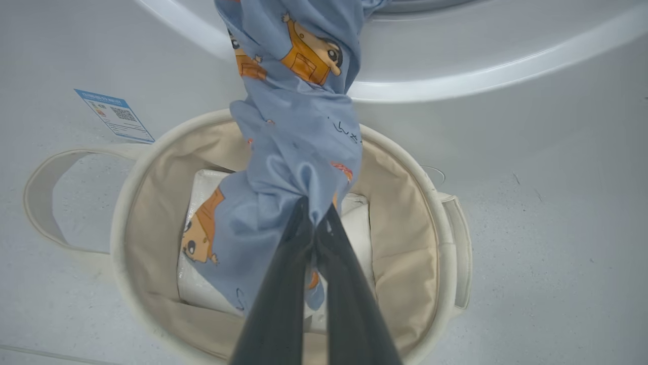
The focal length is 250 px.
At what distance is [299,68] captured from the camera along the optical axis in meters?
0.187

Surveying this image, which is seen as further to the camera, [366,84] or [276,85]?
[366,84]

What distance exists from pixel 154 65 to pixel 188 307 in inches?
9.71

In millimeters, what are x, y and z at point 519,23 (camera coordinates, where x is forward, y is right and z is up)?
(188, 158, 123)

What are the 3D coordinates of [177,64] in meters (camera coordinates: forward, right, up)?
(0.246, -0.145, 0.115)

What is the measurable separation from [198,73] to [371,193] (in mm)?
265

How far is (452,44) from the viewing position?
0.214 metres

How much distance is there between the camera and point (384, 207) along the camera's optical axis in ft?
1.110

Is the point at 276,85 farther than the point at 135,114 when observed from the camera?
No

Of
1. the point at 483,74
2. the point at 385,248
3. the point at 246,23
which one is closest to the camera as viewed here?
the point at 246,23

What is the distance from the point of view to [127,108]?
1.085 ft

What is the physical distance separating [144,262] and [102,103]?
9.80 inches

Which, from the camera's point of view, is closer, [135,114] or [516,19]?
[516,19]

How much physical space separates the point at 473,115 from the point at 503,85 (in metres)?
0.042

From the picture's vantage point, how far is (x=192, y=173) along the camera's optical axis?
0.305m

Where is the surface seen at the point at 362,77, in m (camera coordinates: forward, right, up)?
(0.258, 0.042, 0.105)

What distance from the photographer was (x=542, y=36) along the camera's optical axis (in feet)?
0.631

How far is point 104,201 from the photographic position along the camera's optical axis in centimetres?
40.3

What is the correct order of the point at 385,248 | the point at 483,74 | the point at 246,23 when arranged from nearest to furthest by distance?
1. the point at 246,23
2. the point at 483,74
3. the point at 385,248

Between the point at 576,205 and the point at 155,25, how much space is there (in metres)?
0.945

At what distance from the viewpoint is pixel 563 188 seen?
0.643 meters

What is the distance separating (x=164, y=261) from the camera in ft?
0.860

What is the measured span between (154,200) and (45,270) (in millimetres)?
289
